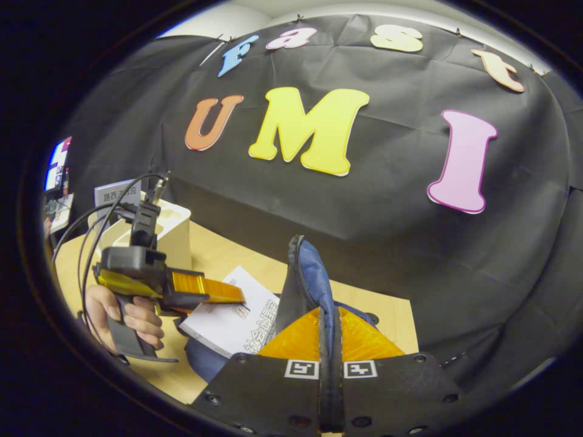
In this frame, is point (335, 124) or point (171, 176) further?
point (171, 176)

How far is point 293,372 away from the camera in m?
0.056

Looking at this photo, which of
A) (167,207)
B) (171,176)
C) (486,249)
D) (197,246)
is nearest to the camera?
(486,249)

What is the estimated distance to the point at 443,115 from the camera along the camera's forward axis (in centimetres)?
34.0

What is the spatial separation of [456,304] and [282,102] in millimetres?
921

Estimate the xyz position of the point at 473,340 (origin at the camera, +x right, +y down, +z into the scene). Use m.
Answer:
(0.609, 0.471, 0.327)

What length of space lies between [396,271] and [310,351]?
517 mm

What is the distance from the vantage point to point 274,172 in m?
0.608

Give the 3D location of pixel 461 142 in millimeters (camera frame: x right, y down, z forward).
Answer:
(402, -236, 324)

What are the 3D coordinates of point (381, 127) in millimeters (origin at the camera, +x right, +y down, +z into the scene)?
(221, -282, 436)

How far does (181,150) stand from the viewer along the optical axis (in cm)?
81.9

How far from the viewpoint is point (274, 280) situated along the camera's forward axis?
56.8cm

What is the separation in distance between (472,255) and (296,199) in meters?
0.539

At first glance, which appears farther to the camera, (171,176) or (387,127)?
(171,176)

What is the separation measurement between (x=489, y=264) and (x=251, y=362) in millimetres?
615

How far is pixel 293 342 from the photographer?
3.40 inches

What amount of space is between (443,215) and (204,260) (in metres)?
0.711

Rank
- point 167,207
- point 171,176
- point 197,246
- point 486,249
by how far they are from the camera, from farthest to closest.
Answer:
point 171,176, point 197,246, point 167,207, point 486,249

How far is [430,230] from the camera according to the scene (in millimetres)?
415

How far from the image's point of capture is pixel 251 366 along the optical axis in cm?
6.0

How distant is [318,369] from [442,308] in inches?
24.49

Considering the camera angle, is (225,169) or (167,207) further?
(225,169)

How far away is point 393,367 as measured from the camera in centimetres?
4.9
